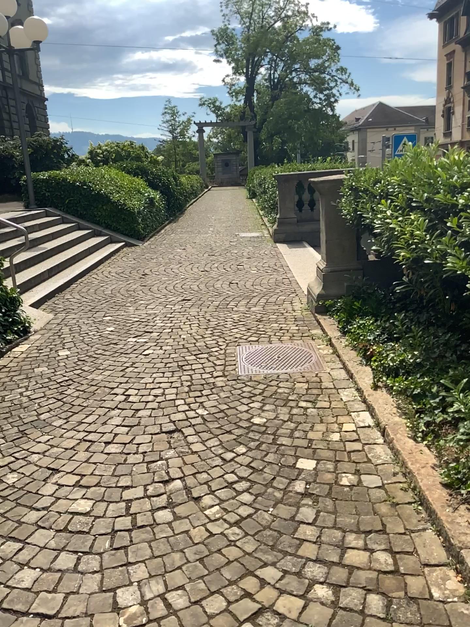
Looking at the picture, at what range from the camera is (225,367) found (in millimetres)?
4242

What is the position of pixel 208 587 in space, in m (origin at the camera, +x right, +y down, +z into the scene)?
(-0.10, 1.06, 1.97)

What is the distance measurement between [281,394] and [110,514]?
5.18 feet

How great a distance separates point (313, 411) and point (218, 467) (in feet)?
2.85

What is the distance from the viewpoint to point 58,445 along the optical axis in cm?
306

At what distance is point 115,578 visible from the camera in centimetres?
203

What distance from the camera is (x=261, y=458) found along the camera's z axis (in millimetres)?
2863

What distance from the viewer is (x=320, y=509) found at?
2.39 metres

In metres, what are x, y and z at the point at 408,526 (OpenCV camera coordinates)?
(0.75, 0.94, 2.22)

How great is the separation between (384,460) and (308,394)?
3.15ft

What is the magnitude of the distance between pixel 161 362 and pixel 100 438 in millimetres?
1373

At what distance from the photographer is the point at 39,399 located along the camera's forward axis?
12.3 ft

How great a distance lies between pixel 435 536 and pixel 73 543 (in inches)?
59.9

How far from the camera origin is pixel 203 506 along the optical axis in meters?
2.44

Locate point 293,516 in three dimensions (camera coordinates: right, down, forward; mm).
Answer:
(270, 948, 2348)

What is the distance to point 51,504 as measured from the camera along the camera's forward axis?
251cm

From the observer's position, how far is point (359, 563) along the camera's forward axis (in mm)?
2045
